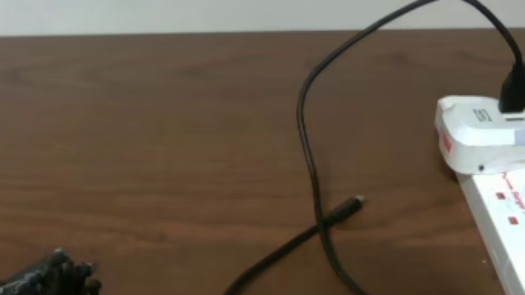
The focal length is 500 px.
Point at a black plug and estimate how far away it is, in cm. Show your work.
Location: (515, 86)
Edge pixels: (513, 65), (513, 112)
Span in pixels = 112 - 65 = 47 px
Physical span ≈ 3.3 cm
Distance from the camera = focal length · physical span / span in pixels = 500 · 3.3 / 47 = 35.1 cm
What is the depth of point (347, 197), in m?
0.358
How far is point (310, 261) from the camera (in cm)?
30.7
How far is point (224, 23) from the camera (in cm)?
60.9
